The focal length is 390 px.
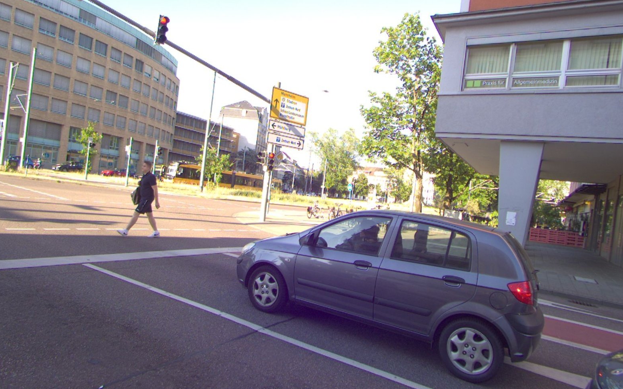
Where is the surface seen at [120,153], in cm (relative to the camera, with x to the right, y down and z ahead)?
(-3429, -700, 7033)

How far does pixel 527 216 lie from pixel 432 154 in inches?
846

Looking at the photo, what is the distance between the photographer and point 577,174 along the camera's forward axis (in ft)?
64.1

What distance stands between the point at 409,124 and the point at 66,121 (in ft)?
183

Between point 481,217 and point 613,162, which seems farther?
point 481,217

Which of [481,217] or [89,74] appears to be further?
[89,74]

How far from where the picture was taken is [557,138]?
1248 cm

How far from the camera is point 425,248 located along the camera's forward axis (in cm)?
510

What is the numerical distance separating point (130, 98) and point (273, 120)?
62.7 meters

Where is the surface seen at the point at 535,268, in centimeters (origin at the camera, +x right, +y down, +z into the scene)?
(231, 74, 411)

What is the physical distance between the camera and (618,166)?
51.3 ft

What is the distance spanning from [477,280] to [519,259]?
1.50ft

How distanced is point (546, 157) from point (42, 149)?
65.7 meters

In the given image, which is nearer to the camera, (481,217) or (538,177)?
(538,177)

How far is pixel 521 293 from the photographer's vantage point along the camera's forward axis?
3.67 m

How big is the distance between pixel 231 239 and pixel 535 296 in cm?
888

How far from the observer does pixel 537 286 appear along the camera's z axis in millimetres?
3887

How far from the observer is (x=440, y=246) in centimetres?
398

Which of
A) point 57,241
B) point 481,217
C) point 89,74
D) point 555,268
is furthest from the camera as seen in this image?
point 89,74

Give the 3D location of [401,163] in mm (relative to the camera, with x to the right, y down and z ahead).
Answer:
(6168, -2032, 27063)

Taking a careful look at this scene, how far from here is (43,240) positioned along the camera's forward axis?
24.0ft

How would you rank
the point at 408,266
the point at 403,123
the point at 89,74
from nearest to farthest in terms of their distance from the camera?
the point at 408,266, the point at 403,123, the point at 89,74

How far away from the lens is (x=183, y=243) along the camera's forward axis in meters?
9.22
